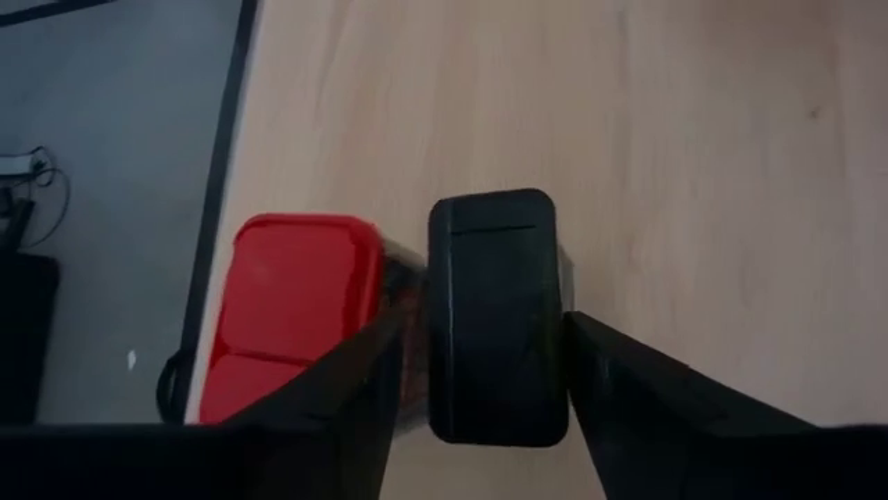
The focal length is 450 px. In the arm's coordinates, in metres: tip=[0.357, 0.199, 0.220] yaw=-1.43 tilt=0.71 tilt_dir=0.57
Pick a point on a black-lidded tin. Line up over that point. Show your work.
Black-lidded tin: pixel (496, 313)
Spot straight below the gripper: (488, 333)
Offset right in the picture ≈ 0.005 m
Offset up in the picture ≈ 0.003 m
Picture right, in the arm's axes = (cos(yaw), sin(yaw)) = (cos(-1.43), sin(-1.43)) = (0.140, -0.990)
Picture up, in the arm's axes = (-sin(yaw), cos(yaw)) = (0.990, 0.140)
Move = offset right · picture right + offset up · picture up = 0.005 · (0.140, -0.990) + 0.003 · (0.990, 0.140) = (0.004, -0.005) m
New position = tip + move = (0.357, 0.199) + (0.004, -0.005) = (0.361, 0.194) m
Length of the move = √(0.004² + (-0.005)²) = 0.006 m
Lined up before moving (within 0.02 m)? 0.006 < 0.02, so yes
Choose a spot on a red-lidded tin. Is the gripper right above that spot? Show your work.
Red-lidded tin: pixel (289, 306)
Spot straight below the gripper: (488, 333)
Offset right in the picture ≈ -0.047 m
Offset up in the picture ≈ 0.007 m
Picture right, in the arm's axes = (cos(yaw), sin(yaw)) = (cos(-1.43), sin(-1.43)) = (0.140, -0.990)
Picture up, in the arm's axes = (-sin(yaw), cos(yaw)) = (0.990, 0.140)
Move = offset right · picture right + offset up · picture up = -0.047 · (0.140, -0.990) + 0.007 · (0.990, 0.140) = (0.000, 0.048) m
New position = tip + move = (0.357, 0.199) + (0.000, 0.048) = (0.357, 0.247) m
Length of the move = √(0.000² + 0.048²) = 0.048 m
Lined up (within 0.02 m)? 0.048 ≥ 0.02, so no
